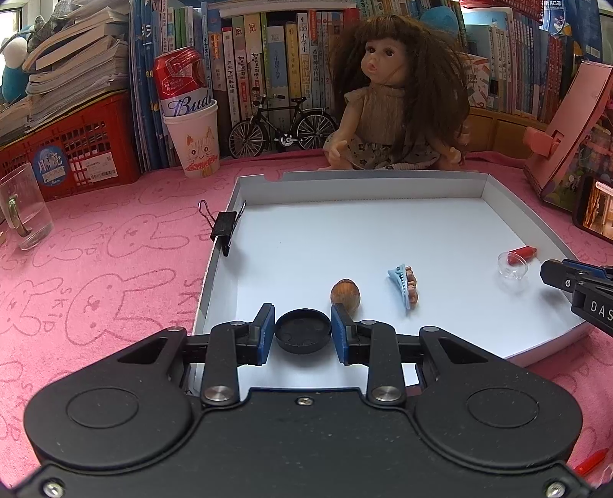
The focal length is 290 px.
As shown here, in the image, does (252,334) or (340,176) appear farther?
(340,176)

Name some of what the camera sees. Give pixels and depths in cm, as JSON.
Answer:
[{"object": "blue hair clip", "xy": [402, 285], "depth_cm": 18.8}, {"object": "round black plastic cap", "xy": [302, 336], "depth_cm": 15.7}, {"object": "shallow white cardboard tray", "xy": [385, 179], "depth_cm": 29.5}, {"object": "black binder clip", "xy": [225, 228], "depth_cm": 20.9}]

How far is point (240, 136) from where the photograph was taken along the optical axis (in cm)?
41.9

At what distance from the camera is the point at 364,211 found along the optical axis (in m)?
0.29

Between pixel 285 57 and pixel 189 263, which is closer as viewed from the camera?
pixel 189 263

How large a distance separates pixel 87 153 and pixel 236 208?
1.071 ft

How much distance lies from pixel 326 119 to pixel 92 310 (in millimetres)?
400

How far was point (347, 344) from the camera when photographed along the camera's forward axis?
101 mm

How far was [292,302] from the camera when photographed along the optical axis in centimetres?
19.4

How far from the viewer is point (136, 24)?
0.27m

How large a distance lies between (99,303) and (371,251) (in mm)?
237

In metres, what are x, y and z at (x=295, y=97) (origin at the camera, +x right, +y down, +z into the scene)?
(-0.016, -0.230, 0.416)

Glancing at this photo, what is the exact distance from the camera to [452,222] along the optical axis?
270 mm

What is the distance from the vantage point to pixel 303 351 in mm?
153

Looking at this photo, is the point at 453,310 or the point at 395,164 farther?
the point at 395,164

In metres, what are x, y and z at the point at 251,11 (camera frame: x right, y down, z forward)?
(-0.079, -0.342, 0.318)

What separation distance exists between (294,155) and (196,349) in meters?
0.36

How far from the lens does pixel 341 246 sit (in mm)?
244
